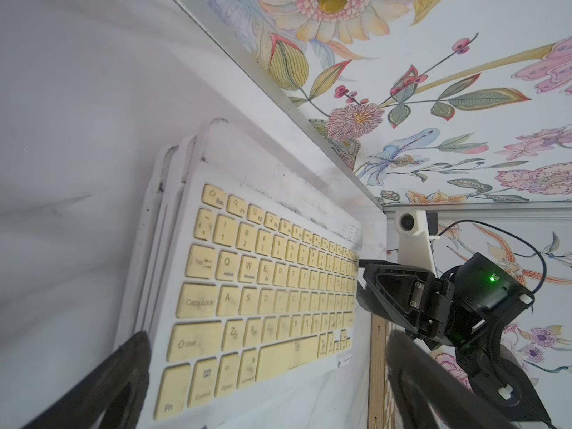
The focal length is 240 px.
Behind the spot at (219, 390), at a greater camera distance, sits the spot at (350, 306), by 14.7 centimetres.
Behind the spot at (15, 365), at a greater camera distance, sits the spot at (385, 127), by 29.5 centimetres.
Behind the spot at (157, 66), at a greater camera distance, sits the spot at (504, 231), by 50.0 centimetres.
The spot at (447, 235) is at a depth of 69.6 centimetres.
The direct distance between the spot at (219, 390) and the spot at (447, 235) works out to 74.6 centimetres.
